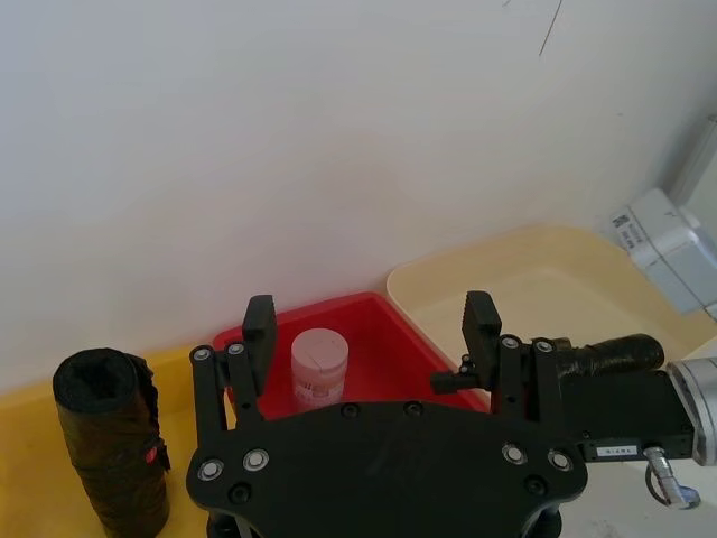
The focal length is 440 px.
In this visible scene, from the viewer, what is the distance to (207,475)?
0.101 metres

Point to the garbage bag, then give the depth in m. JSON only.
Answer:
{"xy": [110, 436], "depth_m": 0.243}

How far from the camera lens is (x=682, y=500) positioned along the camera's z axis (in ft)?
0.717

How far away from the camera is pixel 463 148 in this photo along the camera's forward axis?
481 millimetres

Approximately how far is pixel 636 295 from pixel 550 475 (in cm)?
63.3

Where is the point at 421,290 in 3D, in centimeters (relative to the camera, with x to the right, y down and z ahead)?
(8.2, 2.6, 56.4)

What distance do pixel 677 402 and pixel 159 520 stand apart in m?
0.355

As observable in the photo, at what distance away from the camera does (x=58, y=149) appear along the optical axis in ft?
0.866

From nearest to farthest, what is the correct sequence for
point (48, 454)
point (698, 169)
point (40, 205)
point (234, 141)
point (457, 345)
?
point (40, 205)
point (234, 141)
point (48, 454)
point (457, 345)
point (698, 169)

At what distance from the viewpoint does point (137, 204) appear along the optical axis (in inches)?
12.16

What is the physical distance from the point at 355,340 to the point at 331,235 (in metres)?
0.131

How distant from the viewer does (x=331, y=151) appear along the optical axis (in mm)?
385

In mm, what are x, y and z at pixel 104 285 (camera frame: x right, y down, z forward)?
(-190, 11, 330)

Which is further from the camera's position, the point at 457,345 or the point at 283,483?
the point at 457,345

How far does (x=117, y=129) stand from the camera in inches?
10.91

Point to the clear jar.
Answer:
[319, 365]

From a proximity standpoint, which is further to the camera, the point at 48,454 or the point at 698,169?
the point at 698,169

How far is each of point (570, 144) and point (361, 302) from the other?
36.6 centimetres

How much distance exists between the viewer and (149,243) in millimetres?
330
